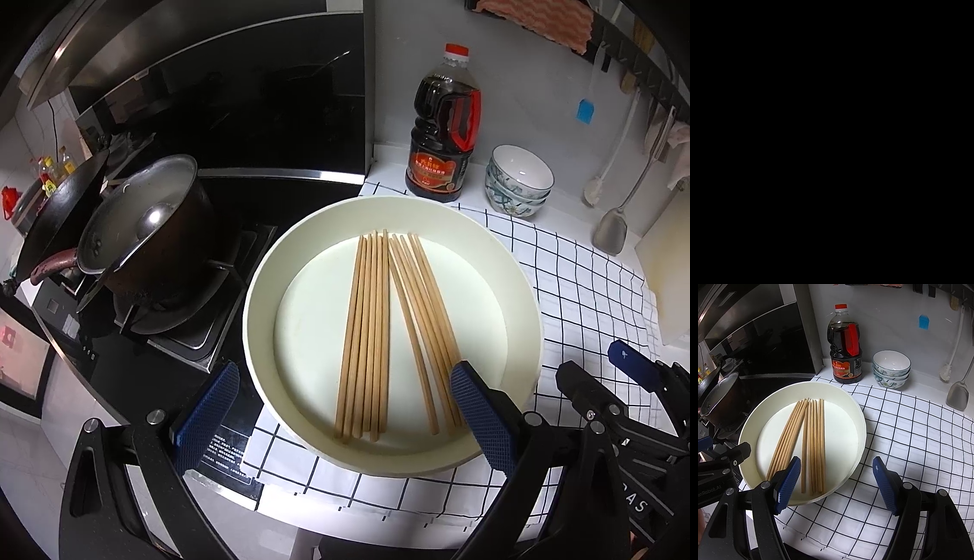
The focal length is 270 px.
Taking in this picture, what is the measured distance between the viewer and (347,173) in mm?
439

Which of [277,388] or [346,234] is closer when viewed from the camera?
[277,388]

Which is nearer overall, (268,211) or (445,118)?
(445,118)

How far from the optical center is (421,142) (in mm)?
336

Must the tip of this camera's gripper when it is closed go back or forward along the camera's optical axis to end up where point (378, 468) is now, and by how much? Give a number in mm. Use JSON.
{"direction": "forward", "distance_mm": 33}

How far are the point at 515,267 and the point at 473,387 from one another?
0.22m

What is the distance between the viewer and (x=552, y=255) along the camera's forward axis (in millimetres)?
336

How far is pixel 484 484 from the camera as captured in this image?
194 mm

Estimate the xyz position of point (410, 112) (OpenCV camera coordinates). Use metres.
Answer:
(0.114, -0.308, 0.378)

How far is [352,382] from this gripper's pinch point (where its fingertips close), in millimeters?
124

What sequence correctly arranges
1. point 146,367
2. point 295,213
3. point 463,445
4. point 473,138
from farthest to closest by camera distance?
1. point 295,213
2. point 473,138
3. point 146,367
4. point 463,445

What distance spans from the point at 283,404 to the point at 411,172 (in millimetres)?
376

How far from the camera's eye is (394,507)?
0.19m

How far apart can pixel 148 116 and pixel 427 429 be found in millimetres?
752

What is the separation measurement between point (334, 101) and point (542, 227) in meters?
0.43

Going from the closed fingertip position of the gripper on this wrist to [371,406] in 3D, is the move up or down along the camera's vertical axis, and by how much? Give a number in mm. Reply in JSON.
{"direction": "down", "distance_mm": 77}

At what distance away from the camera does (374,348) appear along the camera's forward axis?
0.26 m

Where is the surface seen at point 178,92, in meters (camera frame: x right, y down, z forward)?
(-0.322, -0.379, 0.329)

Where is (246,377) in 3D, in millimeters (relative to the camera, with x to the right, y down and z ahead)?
(-110, 99, 269)

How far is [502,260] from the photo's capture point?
0.858 ft

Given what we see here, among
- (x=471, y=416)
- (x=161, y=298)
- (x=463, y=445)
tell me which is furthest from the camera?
(x=161, y=298)

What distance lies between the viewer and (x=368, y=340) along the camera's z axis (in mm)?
265

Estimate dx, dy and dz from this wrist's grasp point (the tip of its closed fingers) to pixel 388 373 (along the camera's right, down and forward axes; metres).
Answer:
(0.043, 0.049, 0.119)

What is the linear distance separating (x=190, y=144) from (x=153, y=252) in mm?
393

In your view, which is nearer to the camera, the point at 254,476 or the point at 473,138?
the point at 254,476

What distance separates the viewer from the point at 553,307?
0.30 meters

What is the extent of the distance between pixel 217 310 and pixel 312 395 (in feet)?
0.56
